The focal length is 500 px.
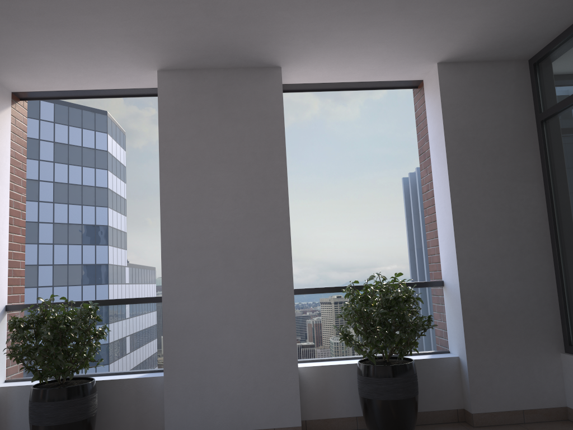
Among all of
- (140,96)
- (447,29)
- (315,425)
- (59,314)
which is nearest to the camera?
(59,314)

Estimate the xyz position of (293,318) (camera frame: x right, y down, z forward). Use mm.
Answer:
(53, 791, 3781)

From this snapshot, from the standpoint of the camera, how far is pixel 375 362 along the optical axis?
3521mm

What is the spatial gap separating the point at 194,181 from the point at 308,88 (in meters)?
1.44

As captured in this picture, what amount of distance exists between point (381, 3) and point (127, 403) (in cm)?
338

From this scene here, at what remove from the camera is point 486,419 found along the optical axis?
376cm

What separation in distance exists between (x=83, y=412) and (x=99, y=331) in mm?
541

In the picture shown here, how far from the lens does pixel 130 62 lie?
12.5ft

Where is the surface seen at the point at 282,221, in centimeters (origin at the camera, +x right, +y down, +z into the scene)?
(-3, 5, 388)

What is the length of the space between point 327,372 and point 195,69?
2631 millimetres

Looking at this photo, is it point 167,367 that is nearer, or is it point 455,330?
point 167,367

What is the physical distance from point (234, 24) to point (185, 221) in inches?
58.3

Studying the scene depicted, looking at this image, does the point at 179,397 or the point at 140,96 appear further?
the point at 140,96

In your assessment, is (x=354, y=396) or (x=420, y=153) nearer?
(x=354, y=396)

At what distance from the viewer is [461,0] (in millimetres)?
3200

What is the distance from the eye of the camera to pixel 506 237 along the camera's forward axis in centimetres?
396

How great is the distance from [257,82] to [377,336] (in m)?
2.19

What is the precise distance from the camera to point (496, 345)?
3844 mm

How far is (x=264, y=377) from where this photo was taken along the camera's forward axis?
3.71 metres

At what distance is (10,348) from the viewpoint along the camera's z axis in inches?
133

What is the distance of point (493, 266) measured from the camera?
155 inches

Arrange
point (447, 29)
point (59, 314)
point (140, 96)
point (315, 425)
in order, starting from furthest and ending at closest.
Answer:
point (140, 96) → point (315, 425) → point (447, 29) → point (59, 314)

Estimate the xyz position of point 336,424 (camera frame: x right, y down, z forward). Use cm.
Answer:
(38, 162, 384)
